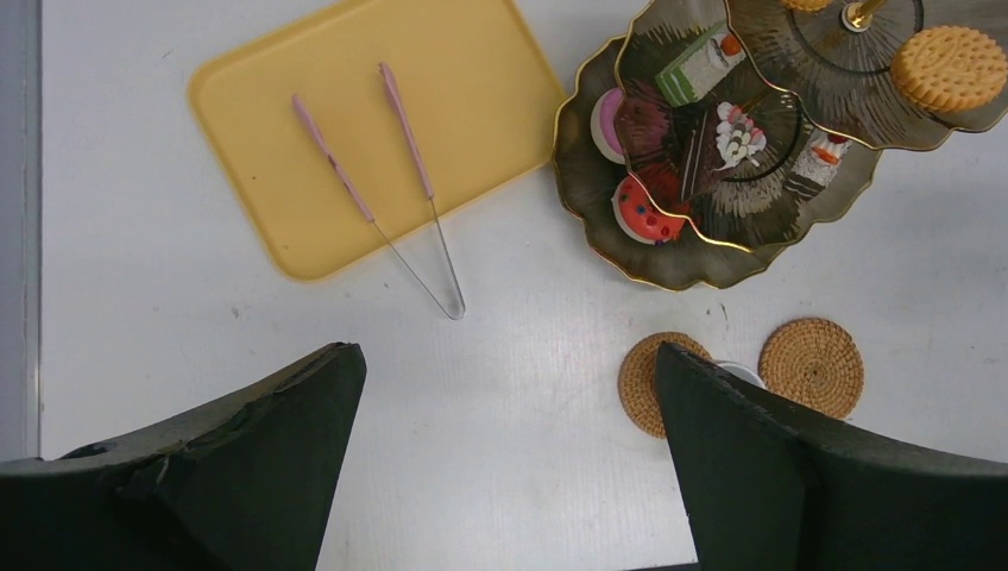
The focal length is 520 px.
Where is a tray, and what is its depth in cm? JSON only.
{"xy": [480, 89], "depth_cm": 48.4}
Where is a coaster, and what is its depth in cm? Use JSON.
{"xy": [810, 359], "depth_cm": 49.9}
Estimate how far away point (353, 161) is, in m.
0.468
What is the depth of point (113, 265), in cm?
44.6
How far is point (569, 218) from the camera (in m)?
0.486
